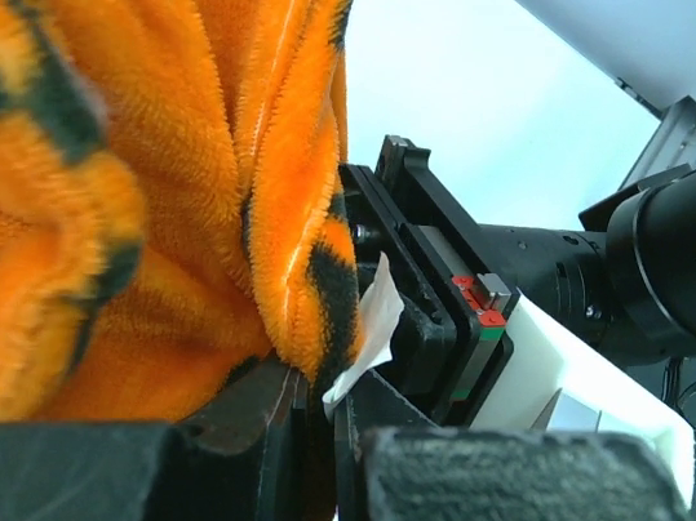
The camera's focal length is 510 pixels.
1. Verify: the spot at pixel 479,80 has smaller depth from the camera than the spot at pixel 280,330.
no
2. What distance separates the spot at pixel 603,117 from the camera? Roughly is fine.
761 mm
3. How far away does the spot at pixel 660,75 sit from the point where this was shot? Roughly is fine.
787 mm
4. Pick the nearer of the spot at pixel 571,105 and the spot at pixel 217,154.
the spot at pixel 217,154
